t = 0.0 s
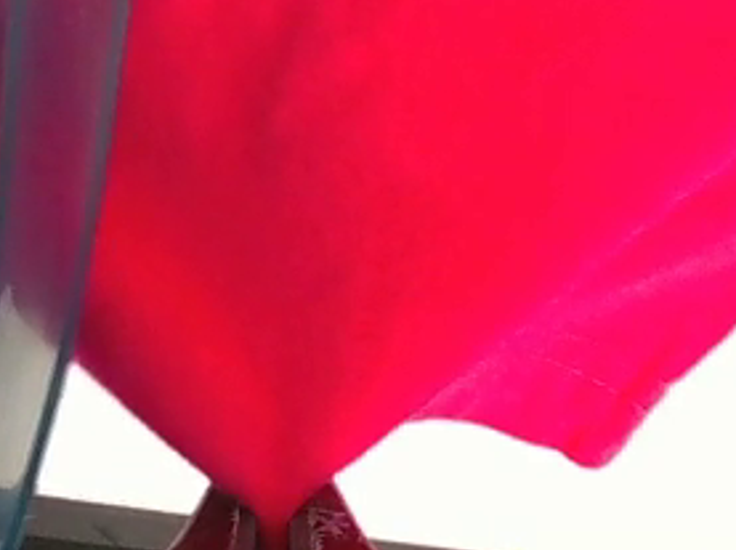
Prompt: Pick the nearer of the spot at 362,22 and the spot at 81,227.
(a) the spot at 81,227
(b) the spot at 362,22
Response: a

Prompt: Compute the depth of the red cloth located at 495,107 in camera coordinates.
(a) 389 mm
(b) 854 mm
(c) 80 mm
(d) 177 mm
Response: d

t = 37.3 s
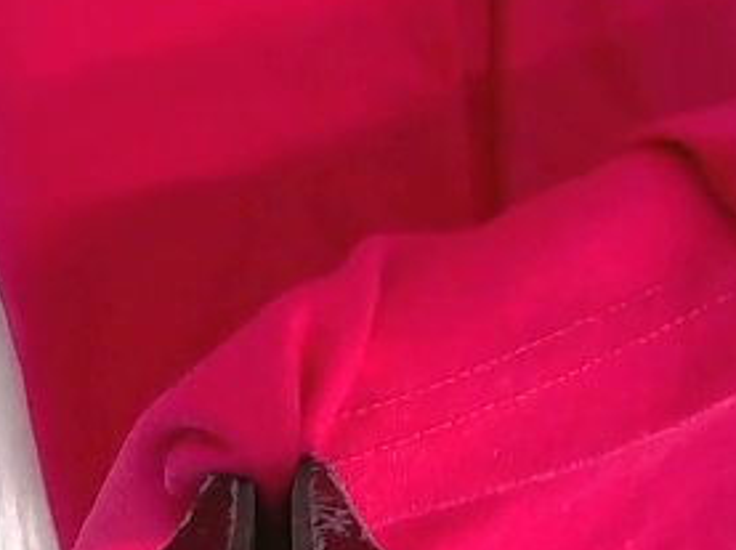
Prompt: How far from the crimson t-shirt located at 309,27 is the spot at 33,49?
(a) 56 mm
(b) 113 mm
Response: a

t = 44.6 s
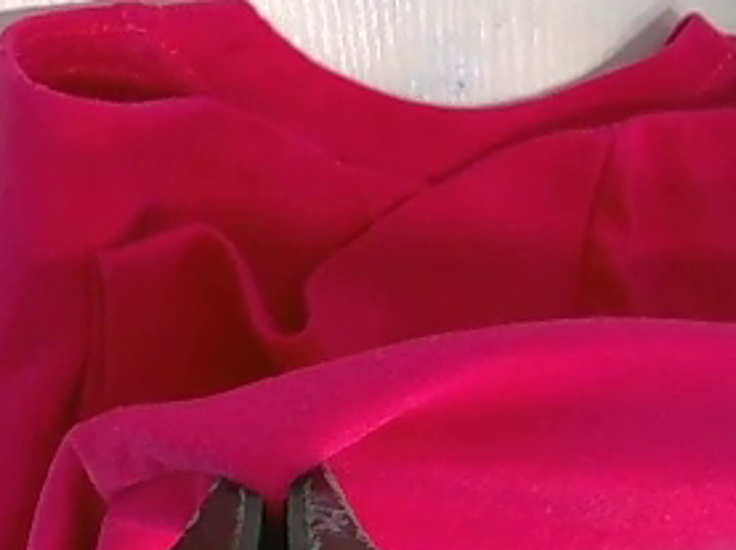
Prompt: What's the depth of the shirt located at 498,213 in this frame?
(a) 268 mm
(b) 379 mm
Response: a

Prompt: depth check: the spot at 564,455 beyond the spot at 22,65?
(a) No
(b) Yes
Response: a

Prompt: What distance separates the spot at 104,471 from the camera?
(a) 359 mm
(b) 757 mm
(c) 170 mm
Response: c

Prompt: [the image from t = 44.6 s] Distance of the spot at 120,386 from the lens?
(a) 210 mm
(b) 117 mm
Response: a

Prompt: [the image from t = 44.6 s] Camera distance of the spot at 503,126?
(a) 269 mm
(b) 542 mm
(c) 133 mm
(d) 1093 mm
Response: a

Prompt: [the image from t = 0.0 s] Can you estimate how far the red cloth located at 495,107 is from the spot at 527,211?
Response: 18 mm.

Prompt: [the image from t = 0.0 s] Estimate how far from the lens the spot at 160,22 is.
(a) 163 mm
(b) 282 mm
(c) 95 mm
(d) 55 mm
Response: a

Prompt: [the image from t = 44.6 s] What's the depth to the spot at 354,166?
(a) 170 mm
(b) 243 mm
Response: b

